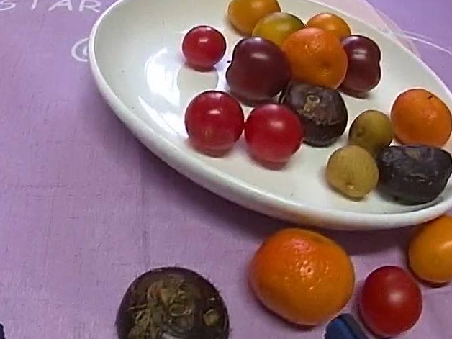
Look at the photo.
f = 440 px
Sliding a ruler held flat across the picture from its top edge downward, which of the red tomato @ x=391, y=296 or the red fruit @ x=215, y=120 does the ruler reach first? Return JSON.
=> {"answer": "the red fruit"}
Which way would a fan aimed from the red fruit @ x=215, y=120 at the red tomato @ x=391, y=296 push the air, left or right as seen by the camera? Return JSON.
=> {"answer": "right"}
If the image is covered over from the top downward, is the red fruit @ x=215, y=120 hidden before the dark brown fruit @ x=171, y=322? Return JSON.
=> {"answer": "yes"}
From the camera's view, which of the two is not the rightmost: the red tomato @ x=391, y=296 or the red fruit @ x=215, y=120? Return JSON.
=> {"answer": "the red fruit"}
